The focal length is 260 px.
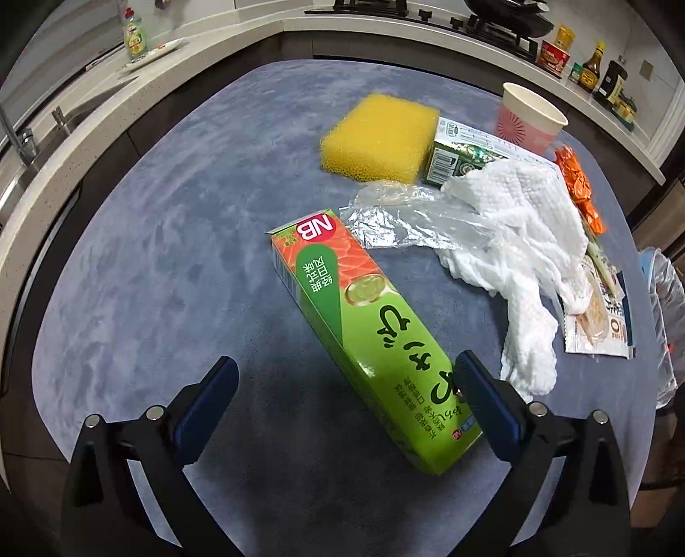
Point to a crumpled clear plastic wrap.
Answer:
[398, 214]

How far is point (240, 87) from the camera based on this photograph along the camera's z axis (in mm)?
321

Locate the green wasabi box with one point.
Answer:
[364, 326]

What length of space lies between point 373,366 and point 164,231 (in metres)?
0.19

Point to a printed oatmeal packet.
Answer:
[604, 326]

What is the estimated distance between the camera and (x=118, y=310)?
148 mm

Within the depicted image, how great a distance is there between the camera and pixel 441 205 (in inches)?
6.02

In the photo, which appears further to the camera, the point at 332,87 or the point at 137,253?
the point at 332,87

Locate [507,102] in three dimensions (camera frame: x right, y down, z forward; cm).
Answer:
(14.6, -15.6, 16.0)

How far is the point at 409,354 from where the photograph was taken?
11.2 centimetres

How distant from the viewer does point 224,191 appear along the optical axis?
200 mm

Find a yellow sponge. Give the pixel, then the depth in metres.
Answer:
(379, 139), 0.184 metres

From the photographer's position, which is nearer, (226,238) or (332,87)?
(226,238)

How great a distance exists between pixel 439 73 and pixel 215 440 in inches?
30.51

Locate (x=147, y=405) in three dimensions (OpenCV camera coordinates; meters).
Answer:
(-0.126, 0.081, 0.120)

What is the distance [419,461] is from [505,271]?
4.51 inches

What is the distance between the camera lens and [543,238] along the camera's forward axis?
140 millimetres

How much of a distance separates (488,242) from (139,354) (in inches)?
9.43

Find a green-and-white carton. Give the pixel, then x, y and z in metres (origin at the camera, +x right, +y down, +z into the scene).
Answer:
(458, 157), at (0.084, -0.088, 0.164)

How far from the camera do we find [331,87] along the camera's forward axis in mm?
296

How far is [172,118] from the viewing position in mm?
304

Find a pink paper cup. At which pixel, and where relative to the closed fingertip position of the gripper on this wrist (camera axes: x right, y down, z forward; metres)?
(529,124), offset (0.161, -0.168, 0.025)

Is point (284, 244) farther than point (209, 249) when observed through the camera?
No
